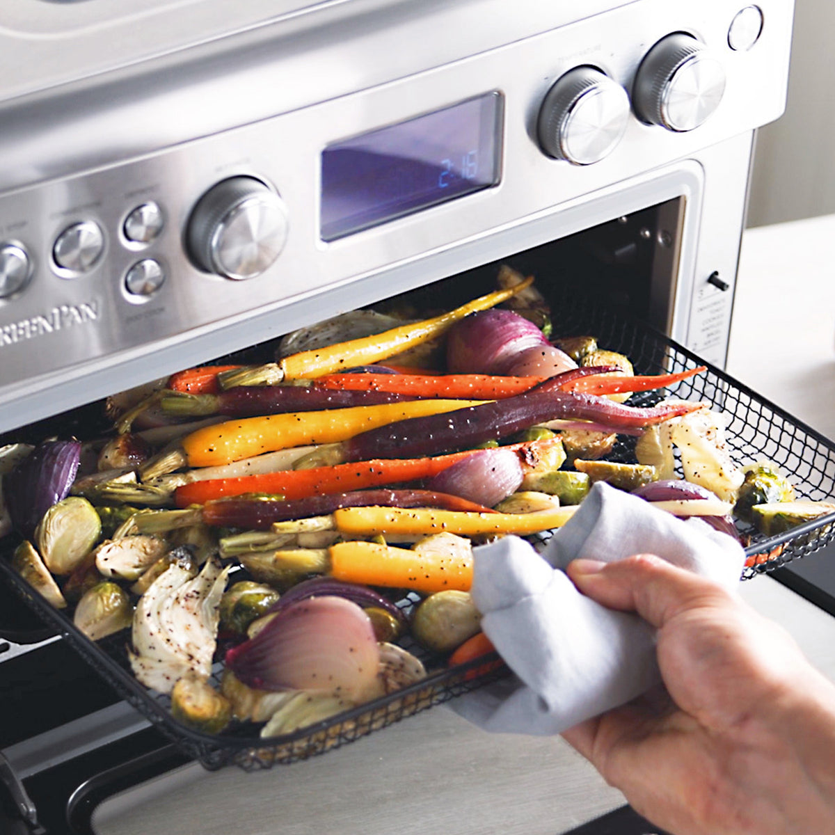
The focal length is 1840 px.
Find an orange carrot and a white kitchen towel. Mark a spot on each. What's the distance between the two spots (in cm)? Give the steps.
Orange carrot: at (317, 479), depth ≈ 81.9 cm
White kitchen towel: at (570, 623), depth ≈ 69.0 cm
Difference in the image plane ≈ 11.3 cm
Depth difference = 81.9 - 69.0 = 12.9 cm
Total distance = sqrt(difference in the image plane^2 + depth difference^2) = sqrt(11.3^2 + 12.9^2) = 17.1 cm
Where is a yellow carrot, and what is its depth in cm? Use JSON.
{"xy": [299, 430], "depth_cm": 85.0}
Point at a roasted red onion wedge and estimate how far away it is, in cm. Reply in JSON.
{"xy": [312, 650], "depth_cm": 70.5}
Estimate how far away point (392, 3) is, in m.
0.738
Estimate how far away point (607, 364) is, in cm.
89.6
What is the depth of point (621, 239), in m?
0.937
